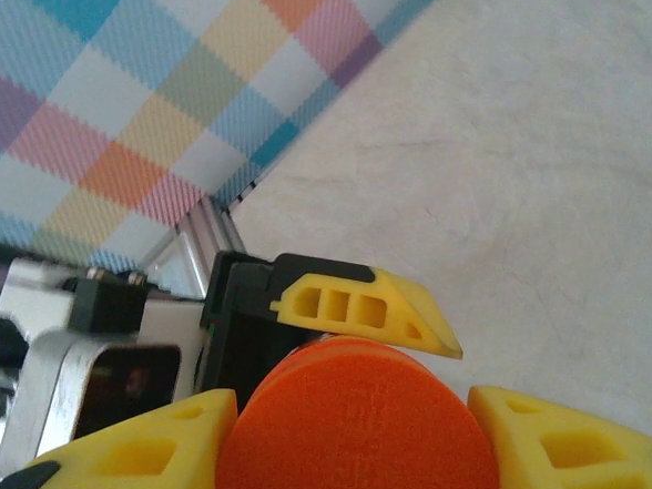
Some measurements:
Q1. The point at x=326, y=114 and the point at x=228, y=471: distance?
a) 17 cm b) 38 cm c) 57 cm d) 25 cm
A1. c) 57 cm

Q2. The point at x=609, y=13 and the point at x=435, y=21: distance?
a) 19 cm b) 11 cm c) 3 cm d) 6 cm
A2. a) 19 cm

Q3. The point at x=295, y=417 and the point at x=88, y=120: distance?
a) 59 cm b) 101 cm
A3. a) 59 cm

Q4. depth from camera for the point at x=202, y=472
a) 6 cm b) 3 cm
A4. a) 6 cm

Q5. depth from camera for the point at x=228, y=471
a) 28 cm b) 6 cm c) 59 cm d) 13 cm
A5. b) 6 cm

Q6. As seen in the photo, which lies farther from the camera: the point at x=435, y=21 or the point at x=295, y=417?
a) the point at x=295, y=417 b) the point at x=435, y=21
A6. b) the point at x=435, y=21

